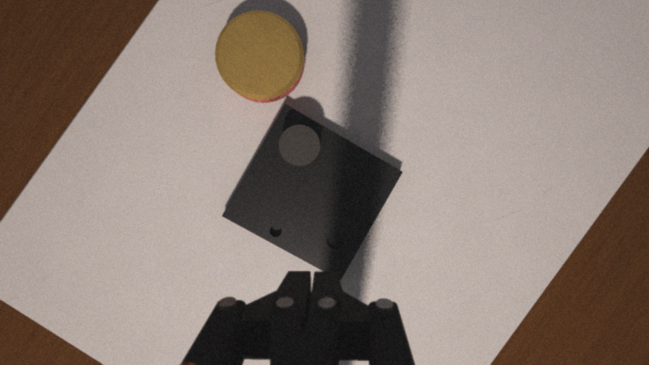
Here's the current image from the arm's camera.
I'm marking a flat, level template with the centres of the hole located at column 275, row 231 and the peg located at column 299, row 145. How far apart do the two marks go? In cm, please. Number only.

9.2

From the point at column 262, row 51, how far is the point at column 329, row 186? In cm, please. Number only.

14.8

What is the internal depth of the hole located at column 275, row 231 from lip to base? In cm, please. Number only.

0.8

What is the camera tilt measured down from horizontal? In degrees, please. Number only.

85

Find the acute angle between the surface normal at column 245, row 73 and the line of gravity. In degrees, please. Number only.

0

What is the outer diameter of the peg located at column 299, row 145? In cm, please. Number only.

3.9

